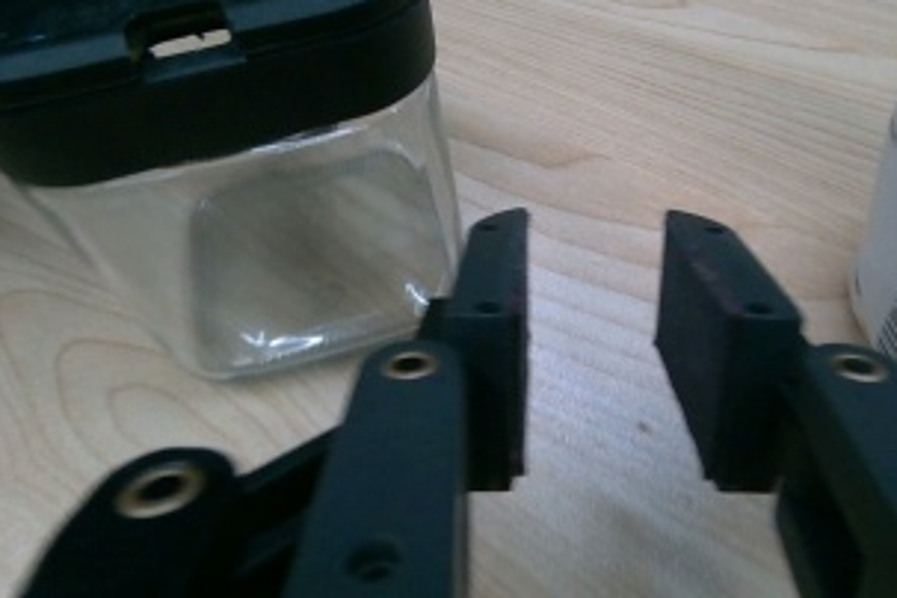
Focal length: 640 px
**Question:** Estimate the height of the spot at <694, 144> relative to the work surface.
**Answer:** Measured up from the work surface, the spot at <694, 144> is at 0.0 cm.

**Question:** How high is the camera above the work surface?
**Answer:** The lens's height over the work surface is 13.1 cm.

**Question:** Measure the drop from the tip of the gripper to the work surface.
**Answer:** To bring its tips level with the work surface, the hand must descend 4.0 cm.

